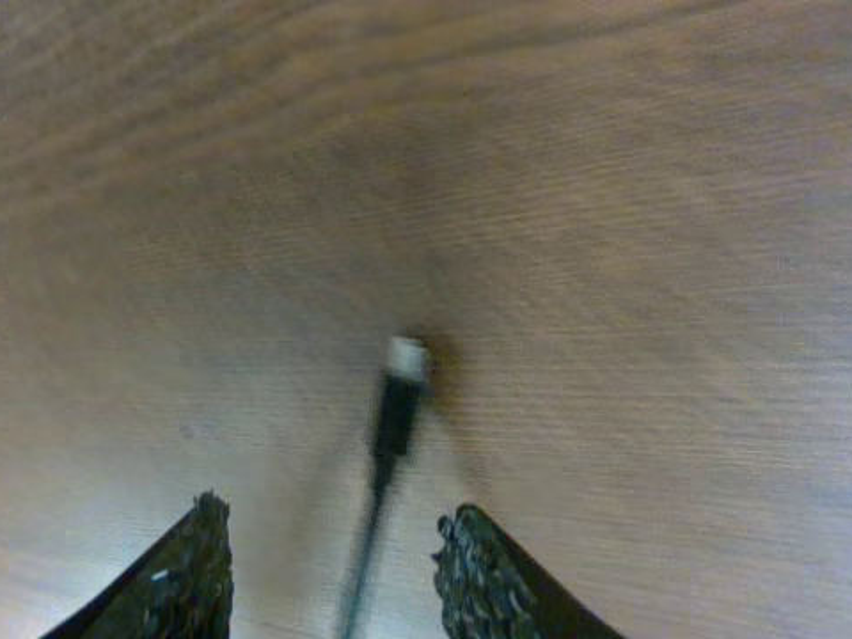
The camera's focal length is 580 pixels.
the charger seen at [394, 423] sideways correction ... 1.1 centimetres to the right.
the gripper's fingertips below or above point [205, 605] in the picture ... Above.
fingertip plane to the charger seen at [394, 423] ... 3.3 centimetres.
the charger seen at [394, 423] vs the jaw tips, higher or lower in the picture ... Higher.
